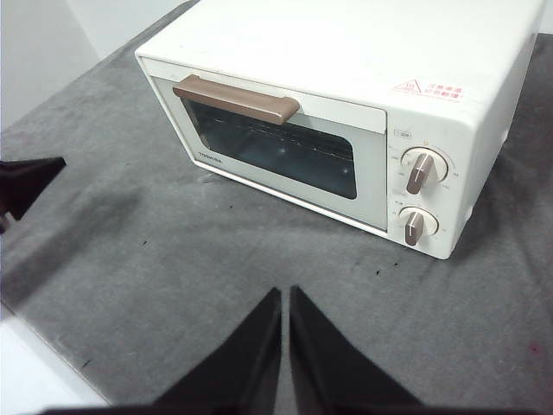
How far off is the oven seen at [346, 51] from whoever took this picture in m? Just the number.
0.343

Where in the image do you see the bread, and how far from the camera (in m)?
Bread not visible

